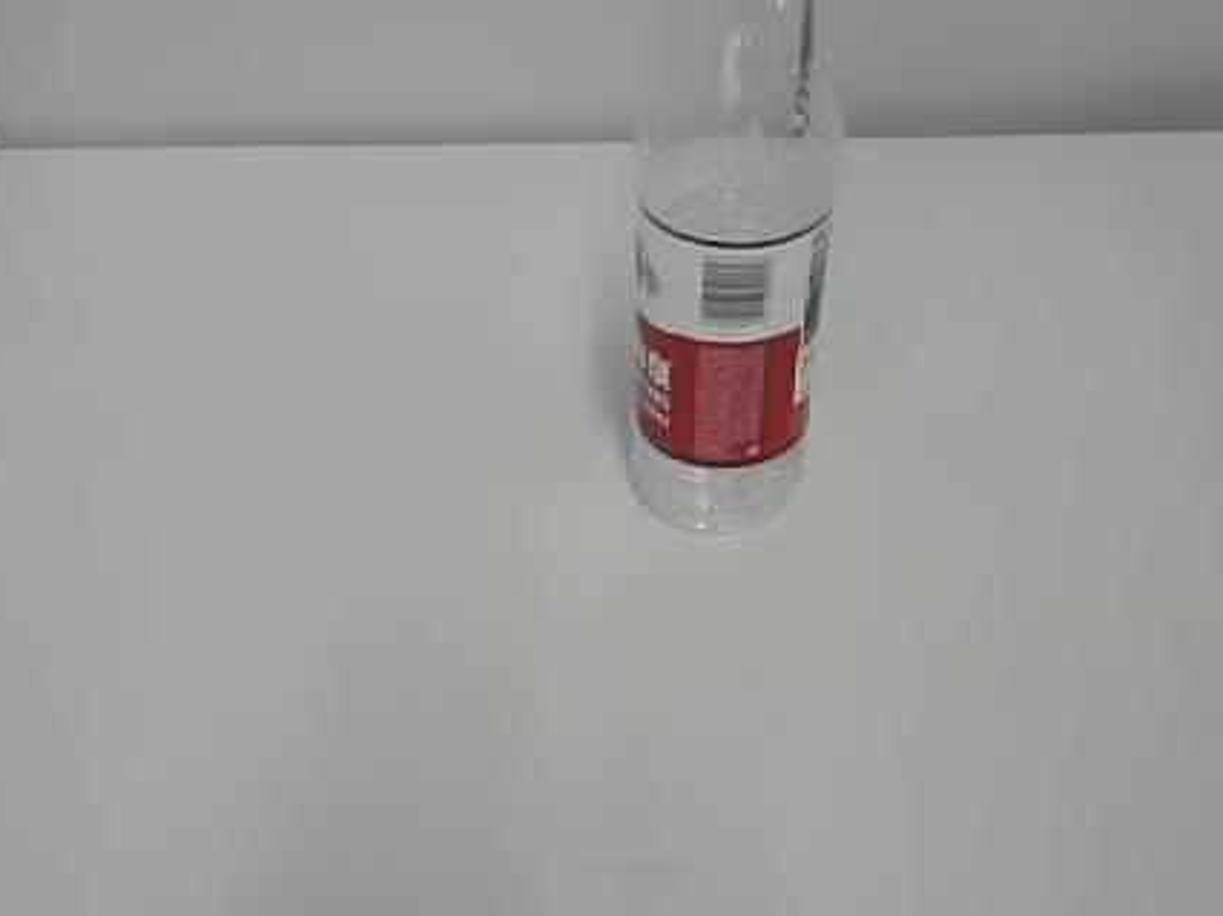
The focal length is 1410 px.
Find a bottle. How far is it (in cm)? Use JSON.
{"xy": [739, 136], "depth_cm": 40.5}
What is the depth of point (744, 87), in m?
0.401
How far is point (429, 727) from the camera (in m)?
0.441
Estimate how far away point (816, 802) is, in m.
0.422
